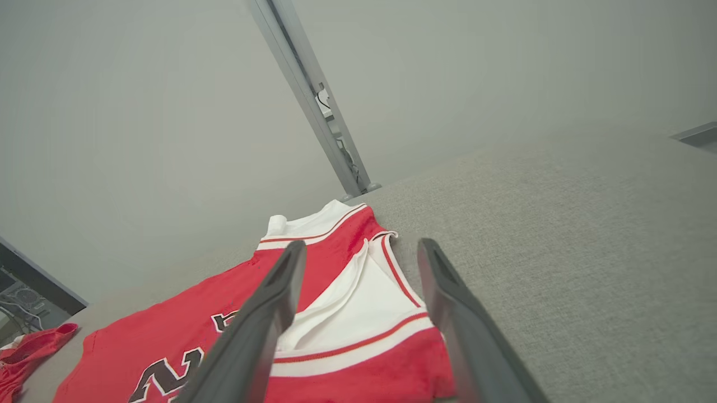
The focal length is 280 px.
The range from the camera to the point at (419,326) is 0.169 meters.
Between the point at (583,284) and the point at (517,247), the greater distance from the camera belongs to the point at (517,247).
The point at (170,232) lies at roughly 0.764 meters from the camera.
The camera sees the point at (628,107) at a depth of 0.615 meters.
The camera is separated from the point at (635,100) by 0.606 meters.
